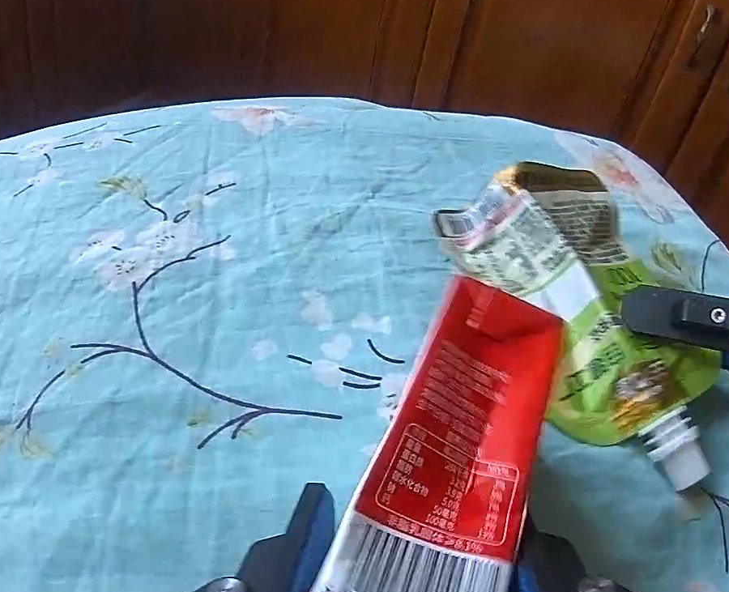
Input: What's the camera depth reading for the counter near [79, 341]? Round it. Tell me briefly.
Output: Roughly 17 centimeters.
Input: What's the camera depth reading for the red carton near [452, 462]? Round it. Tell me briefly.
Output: Roughly 10 centimeters.
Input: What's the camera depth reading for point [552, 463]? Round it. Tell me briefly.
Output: Roughly 16 centimeters.
